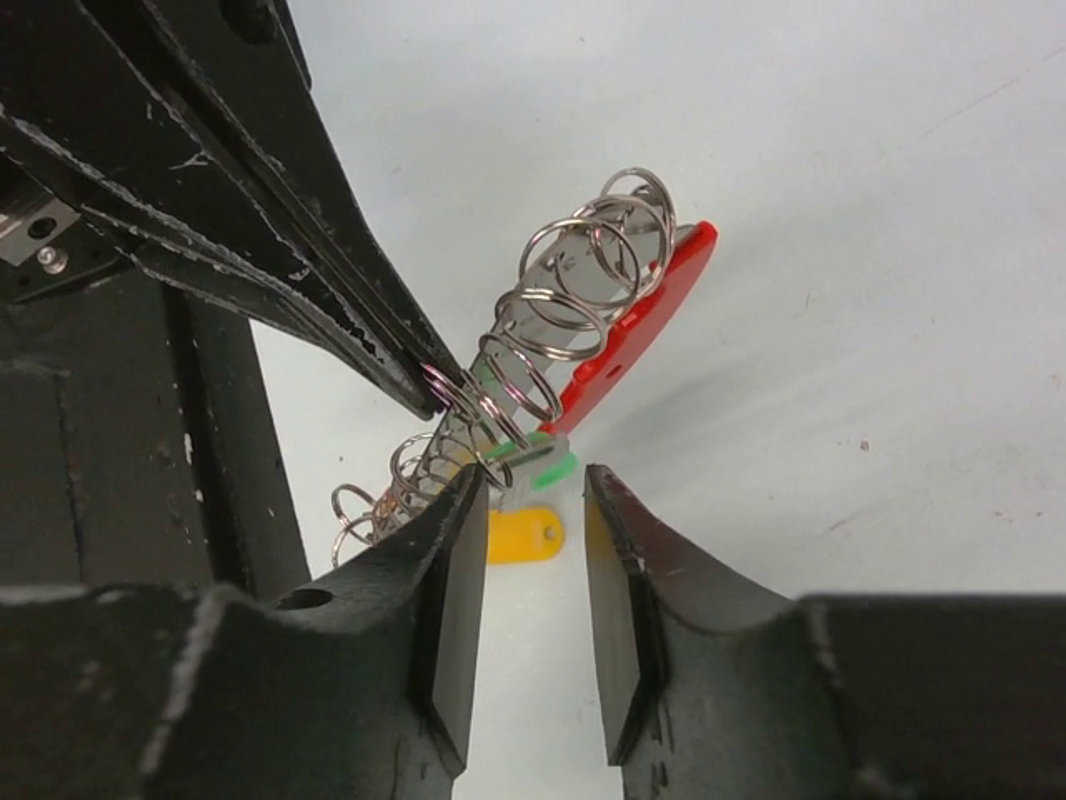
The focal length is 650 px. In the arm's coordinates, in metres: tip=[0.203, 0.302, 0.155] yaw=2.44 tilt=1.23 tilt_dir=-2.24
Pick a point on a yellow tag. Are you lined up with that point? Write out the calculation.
Yellow tag: pixel (522, 534)
Where the gripper would land if it went straight down: (573, 550)
Gap right in the image ≈ -0.021 m
Gap up in the image ≈ 0.007 m
Image right, in the arm's axes = (cos(yaw), sin(yaw)) = (cos(2.44), sin(2.44)) = (-0.764, 0.645)
Image up, in the arm's axes = (-sin(yaw), cos(yaw)) = (-0.645, -0.764)
Move = gap right × image right + gap up × image up = -0.021 × (-0.764, 0.645) + 0.007 × (-0.645, -0.764) = (0.012, -0.019) m
Goal = tip + move = (0.203, 0.302) + (0.012, -0.019) = (0.215, 0.283) m
Length of the move = √(0.012² + (-0.019)²) = 0.022 m
Lined up (within 0.02 m)? 0.022 ≥ 0.02, so no
